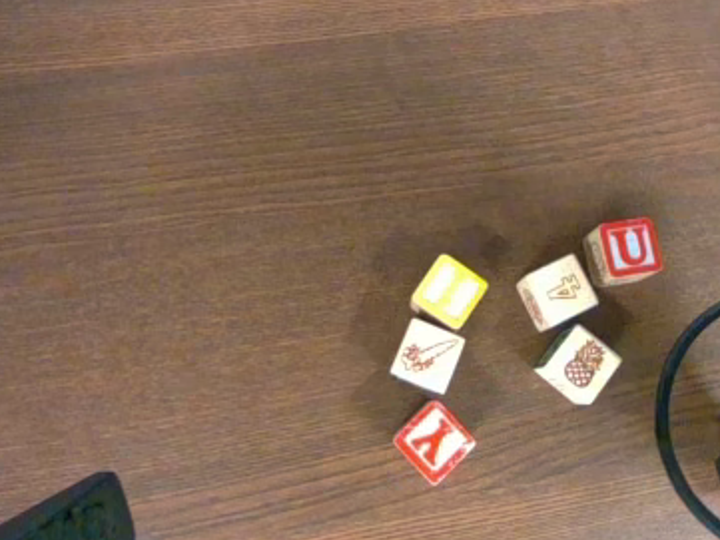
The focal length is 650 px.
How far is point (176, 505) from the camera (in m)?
0.33
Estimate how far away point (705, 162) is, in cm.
40.0
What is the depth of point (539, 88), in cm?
40.1
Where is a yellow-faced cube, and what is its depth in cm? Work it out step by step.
Pixel: (453, 287)
Opposite edges: (433, 316), (467, 267)
Apparent span = √((467 − 433)² + (316 − 267)²) = 60 px
Actual span ≈ 3.1 cm
Distance from the camera = focal length × actual span / apparent span = 650 × 3.1 / 60 = 33.6 cm
